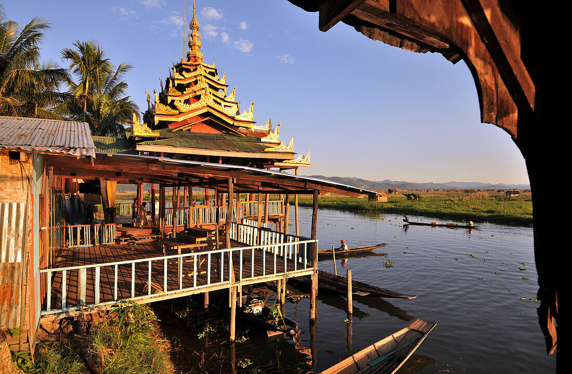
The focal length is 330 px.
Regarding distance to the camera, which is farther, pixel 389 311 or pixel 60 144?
pixel 389 311

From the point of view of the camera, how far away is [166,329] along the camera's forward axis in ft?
33.4

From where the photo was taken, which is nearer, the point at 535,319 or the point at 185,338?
the point at 185,338

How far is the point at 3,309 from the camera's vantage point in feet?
16.7

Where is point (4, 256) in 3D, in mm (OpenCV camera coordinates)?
(-4322, 1066, 5105)

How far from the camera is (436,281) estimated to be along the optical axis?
58.5 feet

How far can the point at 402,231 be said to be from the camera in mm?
35875

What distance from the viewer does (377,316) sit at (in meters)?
13.1

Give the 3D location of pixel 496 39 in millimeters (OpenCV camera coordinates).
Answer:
(822, -578, 1300)

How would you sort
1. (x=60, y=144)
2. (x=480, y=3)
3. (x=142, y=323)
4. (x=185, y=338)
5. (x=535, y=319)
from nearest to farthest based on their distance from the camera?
(x=480, y=3) → (x=60, y=144) → (x=142, y=323) → (x=185, y=338) → (x=535, y=319)

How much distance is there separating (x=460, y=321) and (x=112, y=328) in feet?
39.5

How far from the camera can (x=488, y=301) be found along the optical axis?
1504 cm

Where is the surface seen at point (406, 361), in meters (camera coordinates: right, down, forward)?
(3.45, 4.98, 9.49)

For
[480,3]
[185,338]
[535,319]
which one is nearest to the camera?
[480,3]

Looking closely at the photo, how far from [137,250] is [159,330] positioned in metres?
3.55

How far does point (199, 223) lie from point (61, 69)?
18.1 m

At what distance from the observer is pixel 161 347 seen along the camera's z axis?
8477mm

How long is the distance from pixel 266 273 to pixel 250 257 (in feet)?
7.63

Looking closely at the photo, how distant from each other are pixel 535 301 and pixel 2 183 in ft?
63.4

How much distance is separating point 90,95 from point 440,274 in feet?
100

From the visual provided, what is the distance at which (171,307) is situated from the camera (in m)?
11.6

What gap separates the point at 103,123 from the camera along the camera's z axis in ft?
99.4
